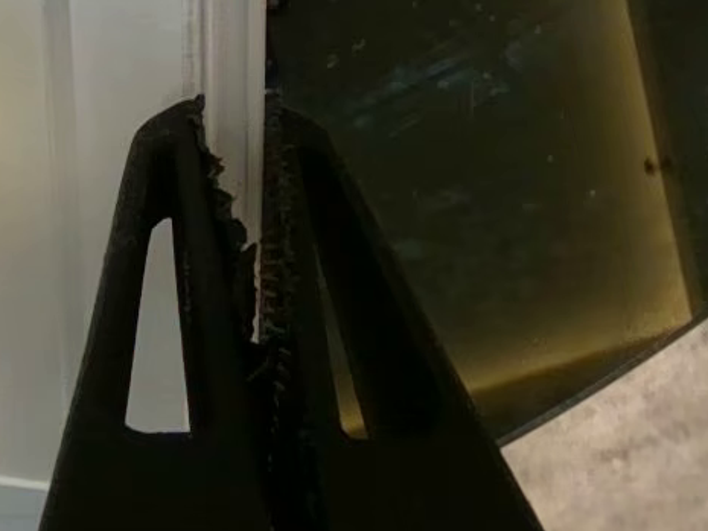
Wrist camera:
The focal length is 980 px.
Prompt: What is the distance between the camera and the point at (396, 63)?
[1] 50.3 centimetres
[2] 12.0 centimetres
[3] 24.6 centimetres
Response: [3] 24.6 centimetres

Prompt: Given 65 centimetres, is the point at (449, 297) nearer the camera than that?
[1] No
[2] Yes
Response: [2] Yes

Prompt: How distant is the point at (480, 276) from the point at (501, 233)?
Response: 1.4 centimetres.

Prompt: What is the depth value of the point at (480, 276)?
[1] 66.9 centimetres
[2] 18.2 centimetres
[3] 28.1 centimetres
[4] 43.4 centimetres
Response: [3] 28.1 centimetres

